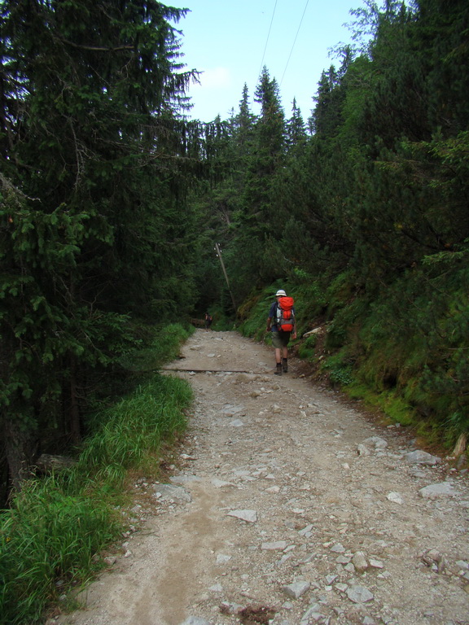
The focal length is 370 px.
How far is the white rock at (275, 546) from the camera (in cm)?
322.9
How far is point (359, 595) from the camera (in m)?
2.58
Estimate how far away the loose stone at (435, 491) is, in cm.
378.3
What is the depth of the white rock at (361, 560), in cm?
286.9
